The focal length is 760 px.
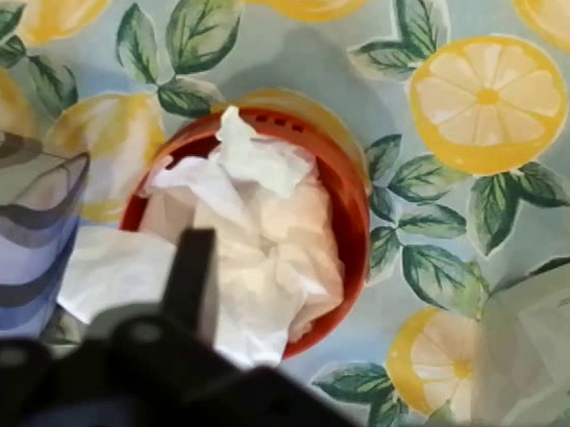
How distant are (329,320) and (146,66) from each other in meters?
0.17

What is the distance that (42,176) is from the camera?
1.196ft

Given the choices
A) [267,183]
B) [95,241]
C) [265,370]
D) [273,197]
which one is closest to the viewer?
[265,370]

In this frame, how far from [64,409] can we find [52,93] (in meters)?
0.34

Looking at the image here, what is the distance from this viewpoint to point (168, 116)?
16.38 inches

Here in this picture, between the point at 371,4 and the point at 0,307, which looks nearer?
the point at 0,307

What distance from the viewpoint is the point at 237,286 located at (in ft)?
1.22

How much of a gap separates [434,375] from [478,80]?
17.1 centimetres

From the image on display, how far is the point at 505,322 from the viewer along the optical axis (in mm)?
384

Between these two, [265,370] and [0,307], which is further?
[0,307]

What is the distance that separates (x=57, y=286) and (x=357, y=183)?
0.19 m

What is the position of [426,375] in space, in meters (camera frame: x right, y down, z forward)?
(0.082, 0.093, 0.446)

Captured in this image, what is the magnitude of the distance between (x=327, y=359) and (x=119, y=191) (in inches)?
6.10

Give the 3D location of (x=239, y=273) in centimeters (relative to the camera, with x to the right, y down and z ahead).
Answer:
(-2.3, 2.9, 37.4)

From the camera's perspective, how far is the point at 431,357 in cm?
44.3

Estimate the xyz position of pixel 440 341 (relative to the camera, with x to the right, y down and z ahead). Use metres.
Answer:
(0.088, 0.073, 0.440)

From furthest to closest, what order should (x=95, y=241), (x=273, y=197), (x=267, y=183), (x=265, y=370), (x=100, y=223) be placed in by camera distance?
1. (x=100, y=223)
2. (x=273, y=197)
3. (x=95, y=241)
4. (x=267, y=183)
5. (x=265, y=370)

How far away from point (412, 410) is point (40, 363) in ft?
1.21

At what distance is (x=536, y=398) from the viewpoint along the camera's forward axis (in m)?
0.26

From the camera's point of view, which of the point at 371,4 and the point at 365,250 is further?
the point at 371,4

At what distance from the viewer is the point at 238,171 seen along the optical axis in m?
0.36

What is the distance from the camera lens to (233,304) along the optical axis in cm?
36.4

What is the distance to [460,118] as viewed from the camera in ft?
1.32
